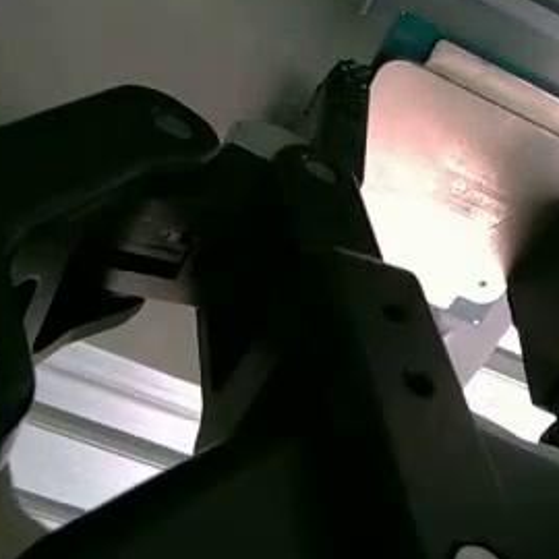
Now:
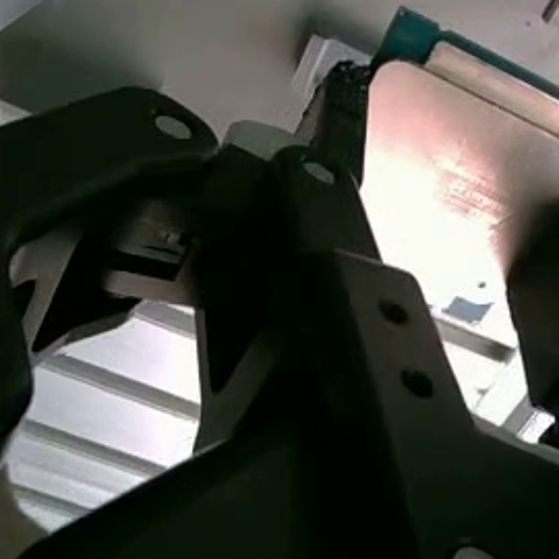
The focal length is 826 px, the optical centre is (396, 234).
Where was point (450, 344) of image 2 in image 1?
hidden
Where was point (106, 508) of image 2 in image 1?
on the gripper
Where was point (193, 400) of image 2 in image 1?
hidden
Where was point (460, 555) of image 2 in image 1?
on the gripper
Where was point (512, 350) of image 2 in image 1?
hidden
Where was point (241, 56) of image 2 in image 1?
hidden
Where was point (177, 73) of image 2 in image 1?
hidden
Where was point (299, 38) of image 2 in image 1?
hidden
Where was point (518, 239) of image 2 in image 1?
moved
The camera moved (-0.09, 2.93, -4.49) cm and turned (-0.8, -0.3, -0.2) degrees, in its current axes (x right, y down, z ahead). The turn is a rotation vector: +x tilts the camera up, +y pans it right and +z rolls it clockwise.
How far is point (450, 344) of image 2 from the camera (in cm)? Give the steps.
Match in image 1: hidden, so can't triangulate
Depth ≈ 30.1 cm
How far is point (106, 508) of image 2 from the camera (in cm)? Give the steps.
Match in image 1: it moves with the camera, so can't triangulate
Depth ≈ 6.5 cm
